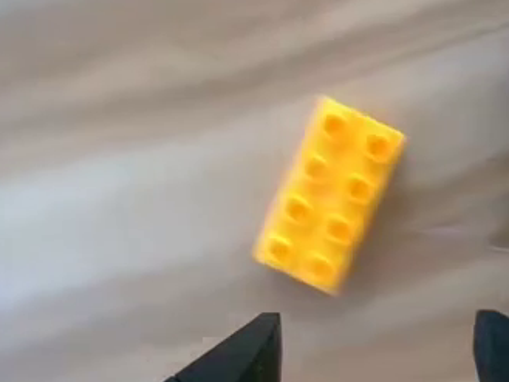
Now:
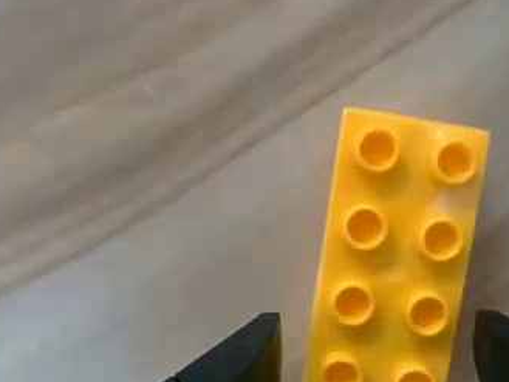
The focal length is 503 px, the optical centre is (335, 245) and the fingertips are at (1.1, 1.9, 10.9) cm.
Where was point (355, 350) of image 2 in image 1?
[291, 238]
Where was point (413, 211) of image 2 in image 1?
[348, 169]
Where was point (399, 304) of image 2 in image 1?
[324, 220]
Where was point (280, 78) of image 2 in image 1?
[296, 67]
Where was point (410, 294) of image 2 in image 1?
[333, 217]
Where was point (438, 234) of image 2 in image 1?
[359, 187]
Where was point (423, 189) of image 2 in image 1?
[356, 158]
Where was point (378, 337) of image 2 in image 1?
[307, 235]
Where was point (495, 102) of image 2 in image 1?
[426, 119]
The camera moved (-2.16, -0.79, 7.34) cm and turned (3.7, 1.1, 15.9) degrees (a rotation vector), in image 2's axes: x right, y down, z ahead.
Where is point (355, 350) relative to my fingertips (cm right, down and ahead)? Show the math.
Same point in image 1: (291, 238)
Lens distortion: small
With the camera's turn undone = (291, 238) rotated by (-3.7, -1.1, -15.9) degrees = (286, 284)
Parallax in x = 286 - 355 = -69 px
Pixels from centre = 286 - 335 = -49 px
Depth = (focal length × move right - pixels from centre × move ahead) / parallax = (503 × (-2.16) - (-49) × 7.34) / (-69) = (-1086.48 - (-359.66)) / (-69) = -726.82 / (-69) = 10.5 cm
Right of the camera = (x - centre x) × depth / focal length = (355 - 335) × 10.5 / 503 = 0.4 cm
Down from the camera = (y - centre y) × depth / focal length = (350 - 245) × 10.5 / 503 = 2.2 cm
Offset = (right, down, depth) - fingertips = (0.4, 2.2, 10.5) - (1.1, 1.9, 10.9) = (-0.7, 0.3, -0.4) cm
Between the fingers? yes
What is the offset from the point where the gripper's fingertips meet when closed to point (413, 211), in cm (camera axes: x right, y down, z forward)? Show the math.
Same point in image 1: (348, 169)
Lens distortion: small
With the camera's turn undone = (348, 169) rotated by (-3.7, -1.1, -15.9) degrees = (322, 202)
Parallax in x = 322 - 413 = -91 px
Pixels from centre = 322 - 335 = -13 px
Depth = (focal length × move right - pixels from centre × move ahead) / parallax = (503 × (-2.16) - (-13) × 7.34) / (-91) = (-1086.48 - (-95.42)) / (-91) = -991.06 / (-91) = 10.9 cm
Right of the camera = (x - centre x) × depth / focal length = (413 - 335) × 10.9 / 503 = 1.7 cm
Down from the camera = (y - centre y) × depth / focal length = (211 - 245) × 10.9 / 503 = -0.7 cm
Offset = (right, down, depth) - fingertips = (1.7, -0.7, 10.9) - (1.1, 1.9, 10.9) = (0.6, -2.6, 0.0) cm
Between the fingers? no
